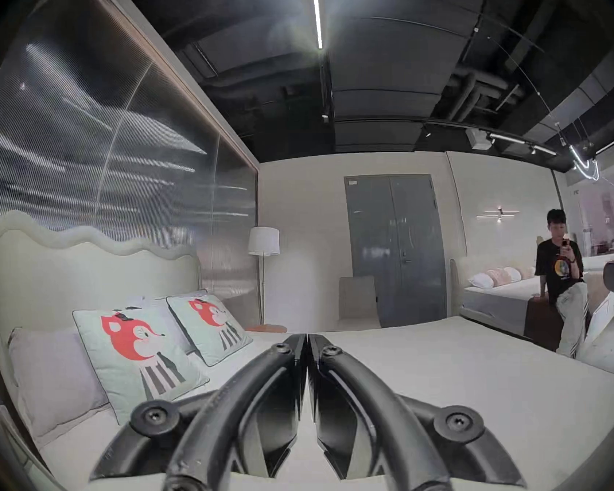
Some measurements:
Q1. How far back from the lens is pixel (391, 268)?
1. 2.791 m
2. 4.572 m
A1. 1

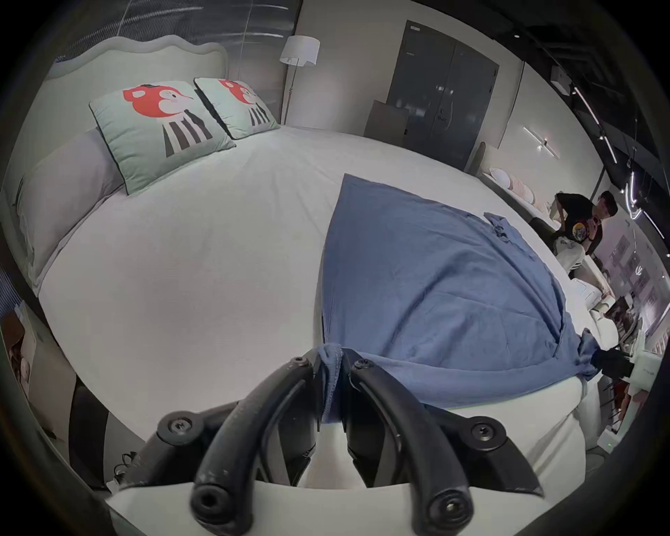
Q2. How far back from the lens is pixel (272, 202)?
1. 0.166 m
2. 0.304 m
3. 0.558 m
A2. 2

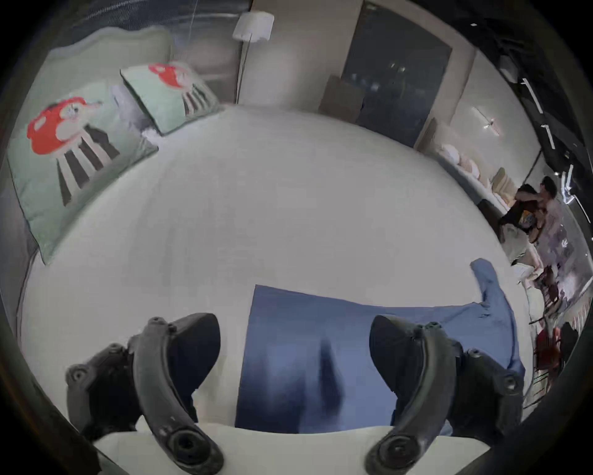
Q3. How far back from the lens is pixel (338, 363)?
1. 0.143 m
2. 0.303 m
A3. 1

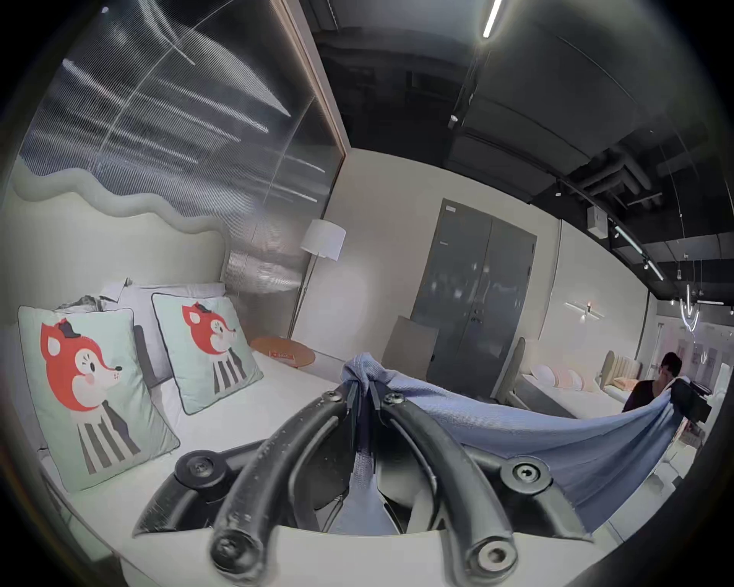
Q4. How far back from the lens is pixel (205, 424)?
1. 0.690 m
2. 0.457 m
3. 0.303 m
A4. 2

